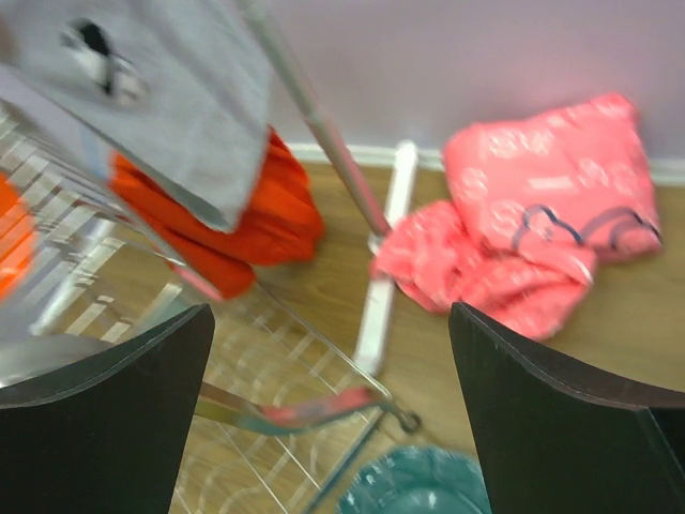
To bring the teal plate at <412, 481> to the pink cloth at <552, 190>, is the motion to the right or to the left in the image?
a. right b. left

a.

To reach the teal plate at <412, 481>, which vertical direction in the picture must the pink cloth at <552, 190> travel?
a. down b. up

a.

